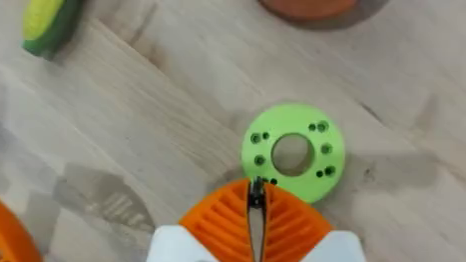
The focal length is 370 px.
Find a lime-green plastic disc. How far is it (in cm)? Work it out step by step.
Pixel: (292, 119)
Edge pixels: (249, 128), (342, 168)
Apparent span = √((342 − 249)² + (168 − 128)²) = 101 px
True span ≈ 8.7 cm
Distance from the camera = focal length × true span ÷ apparent span = 370 × 8.7 ÷ 101 = 31.9 cm
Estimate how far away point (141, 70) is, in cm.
33.9
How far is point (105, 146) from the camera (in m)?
0.34
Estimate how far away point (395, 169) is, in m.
0.33
